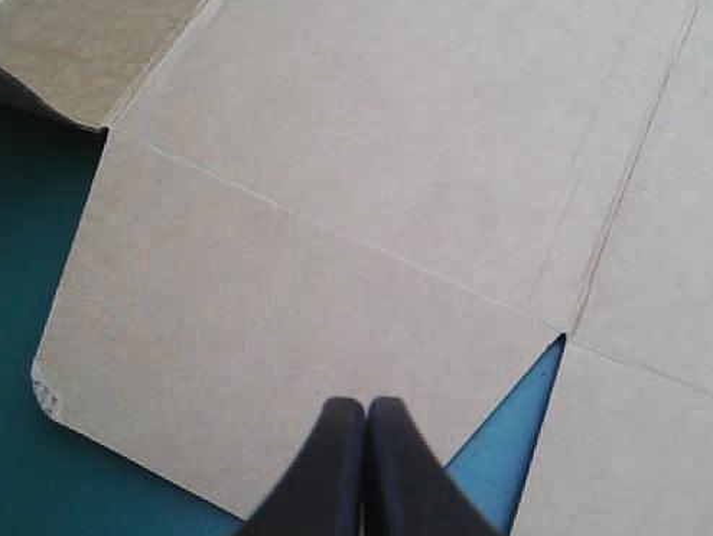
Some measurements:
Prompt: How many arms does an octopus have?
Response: An octopus has eight arms.

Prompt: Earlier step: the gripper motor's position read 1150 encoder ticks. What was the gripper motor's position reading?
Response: 1150 encoder ticks

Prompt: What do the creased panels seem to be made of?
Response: They seem to be made of cardboard.

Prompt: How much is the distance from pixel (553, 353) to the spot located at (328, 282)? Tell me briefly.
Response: Just about 8.1cm.

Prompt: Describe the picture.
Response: A creased, greyish-tan cardboard sheet with flaps lies over a blue-green surface, with two dark gripper fingers at the bottom edge.

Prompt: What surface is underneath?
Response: It is a plain, dark blue-green surface.

